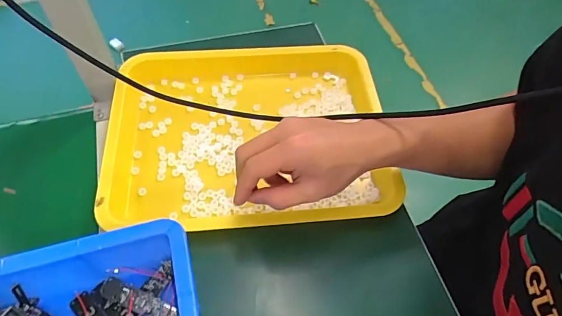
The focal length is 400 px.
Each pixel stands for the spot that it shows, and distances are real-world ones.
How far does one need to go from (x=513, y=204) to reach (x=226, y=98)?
13.93 inches

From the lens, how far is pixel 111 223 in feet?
1.318

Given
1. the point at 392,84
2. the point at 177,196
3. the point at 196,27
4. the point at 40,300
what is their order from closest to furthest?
1. the point at 40,300
2. the point at 177,196
3. the point at 392,84
4. the point at 196,27

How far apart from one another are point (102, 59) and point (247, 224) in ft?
0.892

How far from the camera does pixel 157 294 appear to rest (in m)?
0.383

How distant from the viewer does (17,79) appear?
204.0 centimetres

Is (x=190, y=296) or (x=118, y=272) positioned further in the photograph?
(x=118, y=272)

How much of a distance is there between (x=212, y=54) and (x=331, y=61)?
0.163 metres

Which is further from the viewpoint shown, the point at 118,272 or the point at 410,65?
the point at 410,65

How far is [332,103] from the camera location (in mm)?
537

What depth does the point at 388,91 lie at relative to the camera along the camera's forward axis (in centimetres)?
168.2

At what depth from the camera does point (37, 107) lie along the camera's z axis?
2231 mm

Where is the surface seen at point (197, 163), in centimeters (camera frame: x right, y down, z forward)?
(-10.0, 0.6, 47.3)

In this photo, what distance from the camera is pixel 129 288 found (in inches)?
14.75

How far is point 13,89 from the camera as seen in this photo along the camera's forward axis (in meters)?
2.078

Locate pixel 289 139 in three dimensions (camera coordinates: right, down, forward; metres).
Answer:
(0.007, -0.015, 0.318)

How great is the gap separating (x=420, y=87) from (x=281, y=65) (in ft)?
4.191

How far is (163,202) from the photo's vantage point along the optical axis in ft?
1.453

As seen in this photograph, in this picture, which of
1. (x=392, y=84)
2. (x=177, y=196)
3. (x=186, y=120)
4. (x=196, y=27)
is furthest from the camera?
(x=196, y=27)

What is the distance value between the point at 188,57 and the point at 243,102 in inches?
3.81

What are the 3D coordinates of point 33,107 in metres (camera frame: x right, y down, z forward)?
(-1.371, -0.277, 2.197)

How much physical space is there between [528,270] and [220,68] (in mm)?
419

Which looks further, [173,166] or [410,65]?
[410,65]
